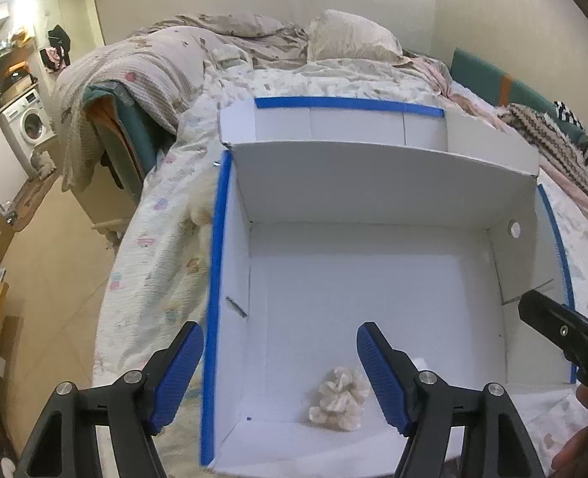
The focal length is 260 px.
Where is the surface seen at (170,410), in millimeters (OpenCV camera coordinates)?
(-40, 56, 64)

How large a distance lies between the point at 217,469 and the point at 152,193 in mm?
376

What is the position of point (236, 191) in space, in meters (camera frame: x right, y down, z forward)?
(-0.049, -0.042, 0.217)

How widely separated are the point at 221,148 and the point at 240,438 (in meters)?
0.48

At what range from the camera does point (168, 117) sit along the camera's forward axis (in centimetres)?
43.4

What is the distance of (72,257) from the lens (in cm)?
89.3

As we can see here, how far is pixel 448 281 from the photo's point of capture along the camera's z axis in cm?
26.5

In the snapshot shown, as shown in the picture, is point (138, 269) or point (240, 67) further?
point (240, 67)

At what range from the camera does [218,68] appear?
79.0 centimetres

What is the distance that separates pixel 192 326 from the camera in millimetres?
99

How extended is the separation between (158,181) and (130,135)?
0.383 ft

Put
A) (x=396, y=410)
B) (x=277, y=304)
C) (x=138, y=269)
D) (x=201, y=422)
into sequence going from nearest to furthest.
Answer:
(x=396, y=410) → (x=201, y=422) → (x=277, y=304) → (x=138, y=269)

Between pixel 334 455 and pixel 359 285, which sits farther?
pixel 359 285

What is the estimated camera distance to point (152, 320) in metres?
0.26

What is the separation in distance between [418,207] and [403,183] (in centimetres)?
5.2

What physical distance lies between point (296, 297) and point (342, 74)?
32.14 inches

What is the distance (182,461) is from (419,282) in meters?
0.32

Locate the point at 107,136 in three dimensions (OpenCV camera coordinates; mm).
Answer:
(-337, -197, 357)

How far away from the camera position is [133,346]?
0.773 ft

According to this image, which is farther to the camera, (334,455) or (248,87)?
(248,87)

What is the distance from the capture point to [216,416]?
12.3 cm

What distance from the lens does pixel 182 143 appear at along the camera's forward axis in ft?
1.45

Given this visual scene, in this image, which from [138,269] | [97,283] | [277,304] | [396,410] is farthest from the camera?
[97,283]
